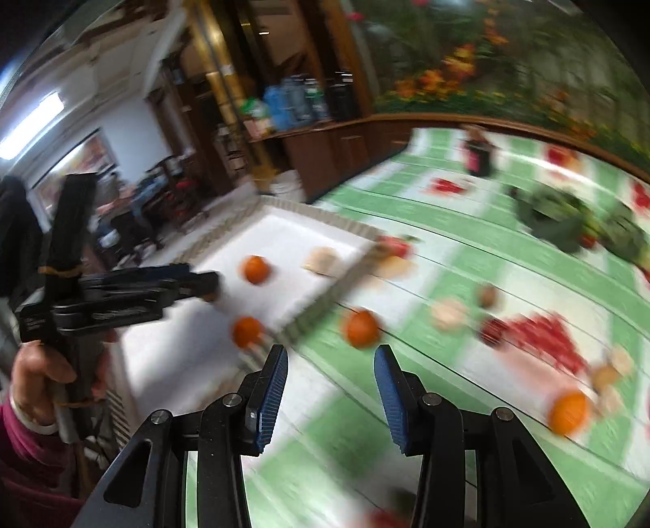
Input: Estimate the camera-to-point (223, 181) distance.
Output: approximately 3278 mm
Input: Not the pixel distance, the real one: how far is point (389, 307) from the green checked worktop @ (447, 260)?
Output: approximately 84 mm
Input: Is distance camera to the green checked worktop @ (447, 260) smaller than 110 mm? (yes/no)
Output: no
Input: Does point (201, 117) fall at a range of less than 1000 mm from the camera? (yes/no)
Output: no
